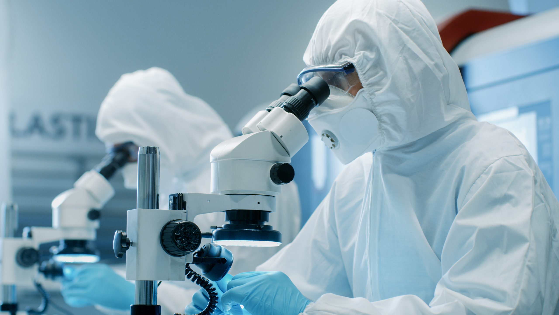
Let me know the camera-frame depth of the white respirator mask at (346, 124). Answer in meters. ~1.184 m
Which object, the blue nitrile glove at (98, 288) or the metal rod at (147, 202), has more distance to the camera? the blue nitrile glove
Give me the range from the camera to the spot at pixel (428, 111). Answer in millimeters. ~1178 mm
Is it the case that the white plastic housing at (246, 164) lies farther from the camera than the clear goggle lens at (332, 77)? no
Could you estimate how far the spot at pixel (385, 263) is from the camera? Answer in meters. ~1.210 m
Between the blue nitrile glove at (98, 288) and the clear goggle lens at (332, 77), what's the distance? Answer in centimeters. ~86.2 cm
